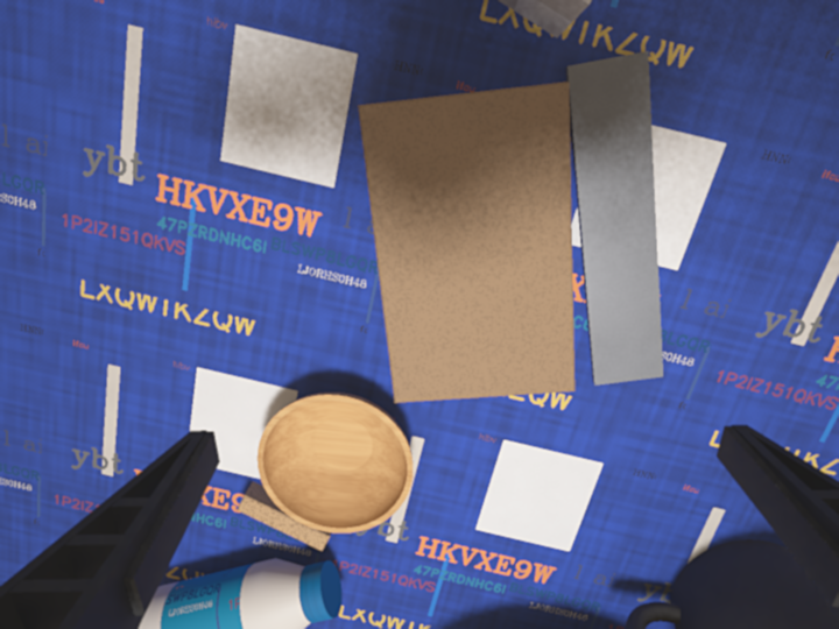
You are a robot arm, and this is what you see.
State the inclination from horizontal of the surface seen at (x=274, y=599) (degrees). 49°
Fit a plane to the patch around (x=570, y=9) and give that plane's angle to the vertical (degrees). 0°
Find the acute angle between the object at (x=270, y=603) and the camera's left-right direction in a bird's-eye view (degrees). 18°
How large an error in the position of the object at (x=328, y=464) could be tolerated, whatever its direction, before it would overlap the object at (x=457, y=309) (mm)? 17 mm
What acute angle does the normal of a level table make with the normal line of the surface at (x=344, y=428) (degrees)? 0°
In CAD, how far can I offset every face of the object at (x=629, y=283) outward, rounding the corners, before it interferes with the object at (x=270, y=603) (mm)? 182 mm
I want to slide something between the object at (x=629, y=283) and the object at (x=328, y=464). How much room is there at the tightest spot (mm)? 101 mm
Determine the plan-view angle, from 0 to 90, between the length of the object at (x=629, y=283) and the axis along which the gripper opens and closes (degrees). 81°
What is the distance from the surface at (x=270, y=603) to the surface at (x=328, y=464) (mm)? 79 mm
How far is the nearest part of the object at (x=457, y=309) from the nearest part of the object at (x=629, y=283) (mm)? 8 mm
